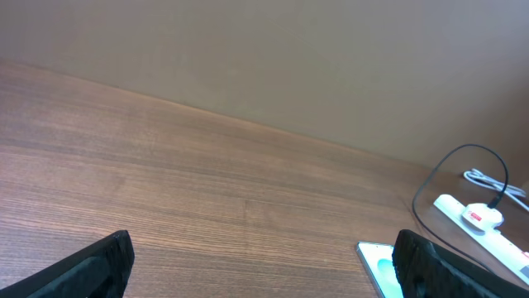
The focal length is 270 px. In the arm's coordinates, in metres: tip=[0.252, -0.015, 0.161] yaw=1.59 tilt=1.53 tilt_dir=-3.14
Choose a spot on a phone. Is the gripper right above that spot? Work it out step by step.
Phone: at (375, 252)
Going straight down, the gripper lands: below the picture
Offset right in the picture: about 0.224 m
Offset up in the picture: about 0.190 m
Picture right, in the arm's axes = (cos(yaw), sin(yaw)) = (cos(1.59), sin(1.59)) = (-0.019, 1.000)
Picture up, in the arm's axes = (-sin(yaw), cos(yaw)) = (-1.000, -0.019)
Move = offset right * picture right + offset up * picture up = 0.224 * (-0.019, 1.000) + 0.190 * (-1.000, -0.019) = (-0.194, 0.220) m
Target = tip + move = (0.252, -0.015) + (-0.194, 0.220) = (0.058, 0.205) m
Distance to move = sqrt((-0.194)^2 + 0.220^2) = 0.293 m
Lined up (within 0.02 m)? 0.293 >= 0.02, so no
